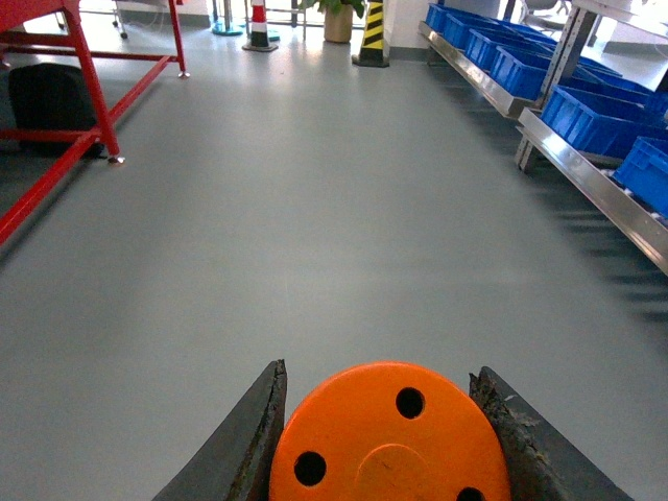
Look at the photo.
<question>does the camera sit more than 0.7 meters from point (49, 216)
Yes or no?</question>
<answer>yes</answer>
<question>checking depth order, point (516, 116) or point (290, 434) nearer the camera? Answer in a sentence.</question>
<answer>Point (290, 434) is nearer.</answer>
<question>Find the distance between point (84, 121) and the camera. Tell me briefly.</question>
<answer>Somewhere near 2.05 meters.</answer>
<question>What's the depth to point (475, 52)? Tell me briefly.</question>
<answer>Depth: 2.68 meters.</answer>
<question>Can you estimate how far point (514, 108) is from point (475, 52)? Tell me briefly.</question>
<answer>roughly 0.71 meters</answer>
